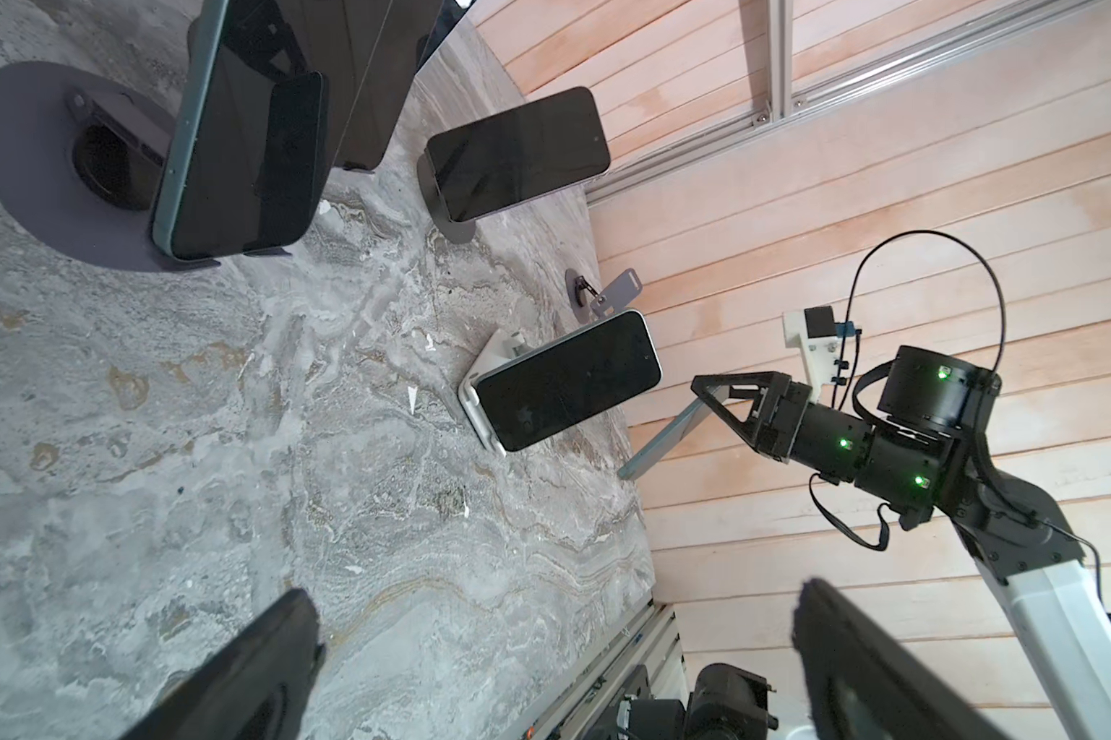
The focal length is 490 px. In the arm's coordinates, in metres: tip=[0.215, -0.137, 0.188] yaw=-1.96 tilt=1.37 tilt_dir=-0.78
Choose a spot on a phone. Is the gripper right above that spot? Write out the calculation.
Phone: pixel (595, 368)
Spot straight below the gripper: (69, 673)
Error right in the image ≈ 0.212 m
Error up in the image ≈ 0.206 m
Image right, in the arm's axes = (cos(yaw), sin(yaw)) = (cos(-1.96), sin(-1.96)) = (-0.379, -0.925)
Image up, in the arm's axes = (-sin(yaw), cos(yaw)) = (0.925, -0.379)
Move = error right × image right + error up × image up = 0.212 × (-0.379, -0.925) + 0.206 × (0.925, -0.379) = (0.110, -0.274) m
New position = tip + move = (0.215, -0.137) + (0.110, -0.274) = (0.325, -0.411) m
Distance to move = √(0.110² + (-0.274)²) = 0.295 m
Lined up (within 0.02 m)? 0.295 ≥ 0.02, so no
